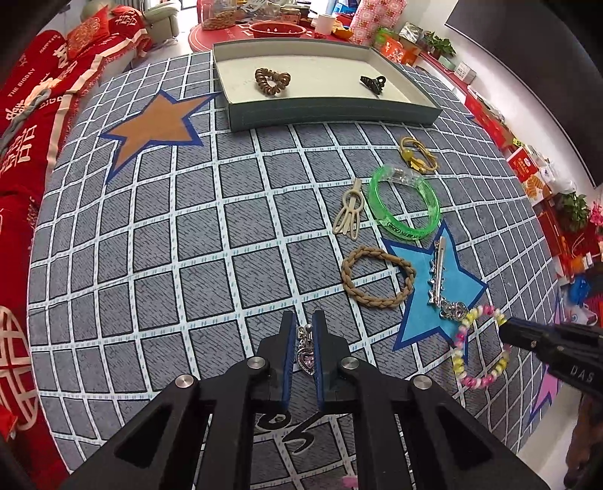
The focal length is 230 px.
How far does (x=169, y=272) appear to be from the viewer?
144 mm

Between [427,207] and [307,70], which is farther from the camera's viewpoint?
[307,70]

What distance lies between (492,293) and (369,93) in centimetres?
30.2

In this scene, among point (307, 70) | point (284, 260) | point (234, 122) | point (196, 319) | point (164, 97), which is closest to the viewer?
point (196, 319)

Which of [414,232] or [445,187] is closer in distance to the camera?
[414,232]

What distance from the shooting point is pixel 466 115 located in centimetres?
33.4

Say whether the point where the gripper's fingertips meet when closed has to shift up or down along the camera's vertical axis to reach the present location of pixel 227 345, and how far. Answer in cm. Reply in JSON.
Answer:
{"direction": "down", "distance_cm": 2.1}

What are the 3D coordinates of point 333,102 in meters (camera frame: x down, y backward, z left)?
(-0.157, -0.196, -0.030)

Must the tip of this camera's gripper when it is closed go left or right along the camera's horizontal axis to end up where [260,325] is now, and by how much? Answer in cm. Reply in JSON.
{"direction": "left", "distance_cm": 2.8}

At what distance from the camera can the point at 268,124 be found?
0.200m

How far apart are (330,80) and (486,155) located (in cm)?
29.8

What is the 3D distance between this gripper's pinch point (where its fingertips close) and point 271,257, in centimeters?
5.1

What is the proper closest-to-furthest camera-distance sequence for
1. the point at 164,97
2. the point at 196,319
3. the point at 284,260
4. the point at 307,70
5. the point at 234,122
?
1. the point at 196,319
2. the point at 284,260
3. the point at 234,122
4. the point at 164,97
5. the point at 307,70

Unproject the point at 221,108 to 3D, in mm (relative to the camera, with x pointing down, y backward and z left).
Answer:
(-164, -206, 91)

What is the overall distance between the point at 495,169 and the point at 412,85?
0.201 meters

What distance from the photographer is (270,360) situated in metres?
0.079

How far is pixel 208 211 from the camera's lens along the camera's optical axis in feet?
0.536

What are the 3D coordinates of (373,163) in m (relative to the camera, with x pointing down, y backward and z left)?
(-0.094, -0.211, -0.069)

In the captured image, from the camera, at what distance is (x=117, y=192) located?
155 millimetres

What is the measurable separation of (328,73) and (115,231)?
1.110ft

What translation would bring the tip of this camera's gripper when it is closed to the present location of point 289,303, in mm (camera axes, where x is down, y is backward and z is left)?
(-5, -22, 10)

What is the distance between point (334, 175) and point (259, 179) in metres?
0.065

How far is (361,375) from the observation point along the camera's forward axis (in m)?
0.068

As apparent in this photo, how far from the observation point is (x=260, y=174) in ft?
0.598

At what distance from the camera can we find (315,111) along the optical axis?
202 mm

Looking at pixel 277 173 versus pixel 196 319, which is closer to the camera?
pixel 196 319
